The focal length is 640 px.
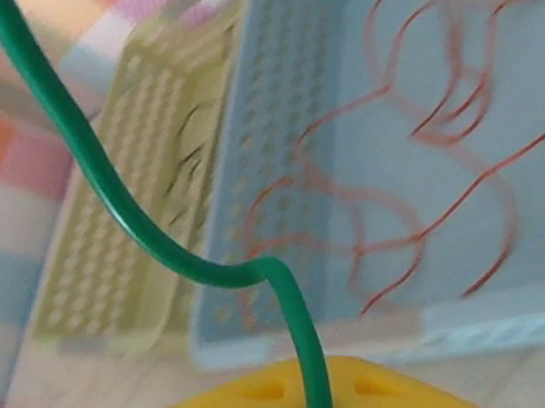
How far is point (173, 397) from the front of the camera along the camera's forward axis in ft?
1.54

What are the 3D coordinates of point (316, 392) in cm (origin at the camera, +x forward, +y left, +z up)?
(7.7, -0.5, -2.2)

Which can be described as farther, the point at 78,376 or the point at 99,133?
the point at 78,376

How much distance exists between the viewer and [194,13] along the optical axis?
1.759ft

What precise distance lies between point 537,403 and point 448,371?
0.153 feet

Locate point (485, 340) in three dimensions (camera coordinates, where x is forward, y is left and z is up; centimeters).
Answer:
(26.0, -8.8, -5.6)

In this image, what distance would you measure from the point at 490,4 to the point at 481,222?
13.0 cm

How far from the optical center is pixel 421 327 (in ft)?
0.69

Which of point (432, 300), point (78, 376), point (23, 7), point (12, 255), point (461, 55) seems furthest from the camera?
point (12, 255)

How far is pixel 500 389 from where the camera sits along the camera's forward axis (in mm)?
272

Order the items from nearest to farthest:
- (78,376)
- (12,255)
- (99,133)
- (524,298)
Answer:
1. (524,298)
2. (99,133)
3. (78,376)
4. (12,255)

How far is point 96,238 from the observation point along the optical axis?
0.54m

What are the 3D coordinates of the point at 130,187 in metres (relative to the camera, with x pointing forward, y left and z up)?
(0.568, 0.125, 0.016)

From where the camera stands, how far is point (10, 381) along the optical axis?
0.81 metres

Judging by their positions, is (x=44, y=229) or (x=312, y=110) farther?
(x=44, y=229)

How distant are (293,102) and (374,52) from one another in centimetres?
6.6

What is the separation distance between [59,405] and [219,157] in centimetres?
37.4

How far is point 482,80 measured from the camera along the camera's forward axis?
332 millimetres

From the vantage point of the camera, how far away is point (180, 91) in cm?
61.3

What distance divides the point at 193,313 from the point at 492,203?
157mm

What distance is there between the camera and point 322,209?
0.39m

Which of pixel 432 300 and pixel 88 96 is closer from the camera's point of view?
pixel 432 300

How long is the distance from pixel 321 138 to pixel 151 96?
0.791 ft
